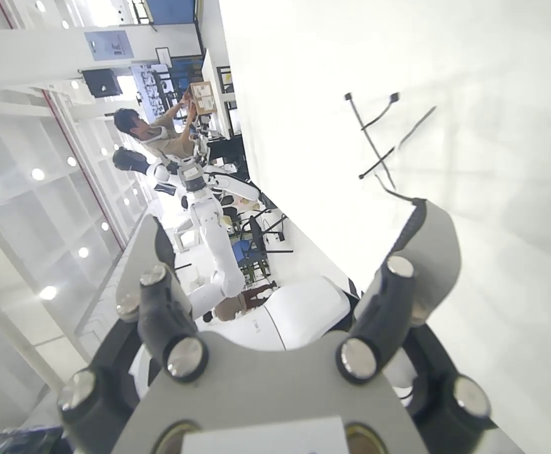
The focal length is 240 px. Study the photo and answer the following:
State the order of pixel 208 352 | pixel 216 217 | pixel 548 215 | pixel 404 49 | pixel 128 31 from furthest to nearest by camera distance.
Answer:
pixel 128 31 → pixel 216 217 → pixel 404 49 → pixel 548 215 → pixel 208 352

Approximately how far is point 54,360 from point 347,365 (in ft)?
17.919

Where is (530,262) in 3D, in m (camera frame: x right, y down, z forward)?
(0.150, 0.020, 0.130)

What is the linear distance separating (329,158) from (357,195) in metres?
0.069

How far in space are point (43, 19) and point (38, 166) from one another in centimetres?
267.5

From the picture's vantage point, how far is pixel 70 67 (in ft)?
11.323

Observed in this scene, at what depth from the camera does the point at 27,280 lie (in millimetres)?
3275

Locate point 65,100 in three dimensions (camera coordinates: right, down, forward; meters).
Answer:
(-4.089, -2.477, 4.200)

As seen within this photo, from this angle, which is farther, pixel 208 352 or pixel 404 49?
pixel 404 49

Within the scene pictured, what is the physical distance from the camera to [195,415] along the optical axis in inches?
2.15

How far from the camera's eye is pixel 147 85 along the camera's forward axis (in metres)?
3.795

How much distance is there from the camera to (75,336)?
3852 millimetres

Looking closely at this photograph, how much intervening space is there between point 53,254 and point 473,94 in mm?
5372

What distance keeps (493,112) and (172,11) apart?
5315mm

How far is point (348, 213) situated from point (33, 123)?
6.117 meters

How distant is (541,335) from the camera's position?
0.451ft

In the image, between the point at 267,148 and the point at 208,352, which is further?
the point at 267,148

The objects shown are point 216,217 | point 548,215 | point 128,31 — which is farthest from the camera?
point 128,31

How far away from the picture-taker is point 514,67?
10.5 centimetres

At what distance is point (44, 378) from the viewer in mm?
3682

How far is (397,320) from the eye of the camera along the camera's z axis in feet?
0.225

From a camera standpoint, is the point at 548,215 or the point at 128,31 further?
the point at 128,31

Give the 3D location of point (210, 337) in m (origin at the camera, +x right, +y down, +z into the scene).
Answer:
(-0.018, 0.030, 0.067)
